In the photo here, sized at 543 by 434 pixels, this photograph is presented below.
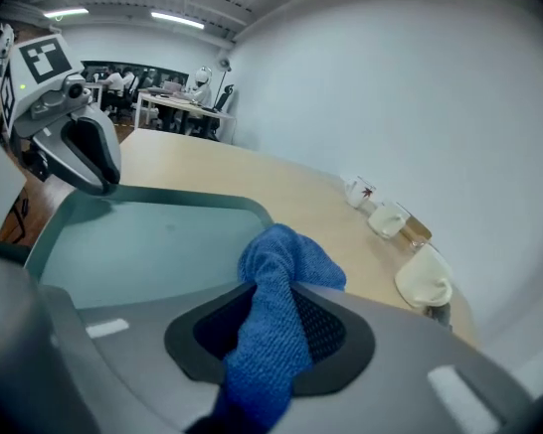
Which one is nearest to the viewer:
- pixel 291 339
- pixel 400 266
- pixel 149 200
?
pixel 291 339

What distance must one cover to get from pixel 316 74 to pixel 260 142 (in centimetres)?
87.4

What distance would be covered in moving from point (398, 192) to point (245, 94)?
230.4cm

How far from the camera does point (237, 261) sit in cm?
14.4

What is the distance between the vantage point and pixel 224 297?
81mm

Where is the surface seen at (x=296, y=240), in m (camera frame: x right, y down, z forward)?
(0.021, 0.020, 0.126)

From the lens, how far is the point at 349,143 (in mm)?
781

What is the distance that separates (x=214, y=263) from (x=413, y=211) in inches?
32.69

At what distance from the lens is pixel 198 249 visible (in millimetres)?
136

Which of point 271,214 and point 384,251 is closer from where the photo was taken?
point 271,214

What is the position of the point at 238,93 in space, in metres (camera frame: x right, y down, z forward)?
(-0.557, -2.006, 1.985)

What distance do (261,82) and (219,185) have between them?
6.683 feet

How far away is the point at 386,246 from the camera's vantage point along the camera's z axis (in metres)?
0.317

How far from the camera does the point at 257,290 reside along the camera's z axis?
0.098m

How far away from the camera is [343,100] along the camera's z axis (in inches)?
29.90

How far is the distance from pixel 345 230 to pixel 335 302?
10.05 inches

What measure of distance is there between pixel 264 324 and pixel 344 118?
3.554 ft

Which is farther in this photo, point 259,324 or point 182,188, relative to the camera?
point 182,188

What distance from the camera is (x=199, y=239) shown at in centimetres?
14.5

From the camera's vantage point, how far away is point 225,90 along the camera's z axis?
2130mm

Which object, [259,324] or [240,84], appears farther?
[240,84]

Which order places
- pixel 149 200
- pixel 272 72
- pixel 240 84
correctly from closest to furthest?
1. pixel 149 200
2. pixel 272 72
3. pixel 240 84

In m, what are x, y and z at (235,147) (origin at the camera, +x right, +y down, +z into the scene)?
(-0.114, -0.216, 0.434)
